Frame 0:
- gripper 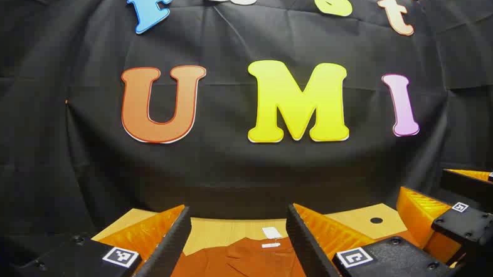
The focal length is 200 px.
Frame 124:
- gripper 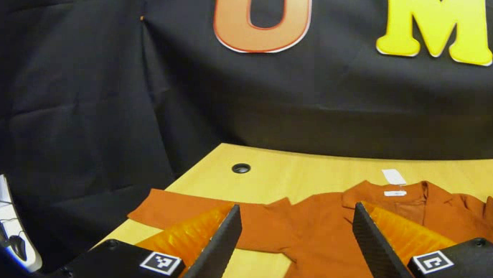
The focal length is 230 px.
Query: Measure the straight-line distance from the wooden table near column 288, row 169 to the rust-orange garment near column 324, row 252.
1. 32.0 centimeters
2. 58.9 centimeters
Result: 1
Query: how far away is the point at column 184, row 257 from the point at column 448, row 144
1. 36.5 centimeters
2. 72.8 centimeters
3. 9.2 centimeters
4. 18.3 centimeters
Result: 2
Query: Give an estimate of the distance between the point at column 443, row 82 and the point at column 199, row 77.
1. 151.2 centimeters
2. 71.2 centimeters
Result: 2
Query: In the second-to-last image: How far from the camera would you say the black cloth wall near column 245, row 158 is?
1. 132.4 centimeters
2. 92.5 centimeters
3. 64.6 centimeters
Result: 3
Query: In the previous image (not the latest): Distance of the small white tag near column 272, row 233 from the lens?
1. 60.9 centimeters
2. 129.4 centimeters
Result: 1
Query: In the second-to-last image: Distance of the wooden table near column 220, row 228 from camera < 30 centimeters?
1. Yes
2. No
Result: 2
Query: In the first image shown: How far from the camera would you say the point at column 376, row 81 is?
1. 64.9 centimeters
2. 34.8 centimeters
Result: 1
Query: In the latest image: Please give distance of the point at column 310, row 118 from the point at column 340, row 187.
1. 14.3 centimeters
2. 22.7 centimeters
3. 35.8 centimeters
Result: 2
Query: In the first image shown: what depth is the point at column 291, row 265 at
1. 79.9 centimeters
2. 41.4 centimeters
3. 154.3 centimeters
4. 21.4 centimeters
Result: 2
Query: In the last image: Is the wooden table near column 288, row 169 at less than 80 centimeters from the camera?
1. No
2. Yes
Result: 2
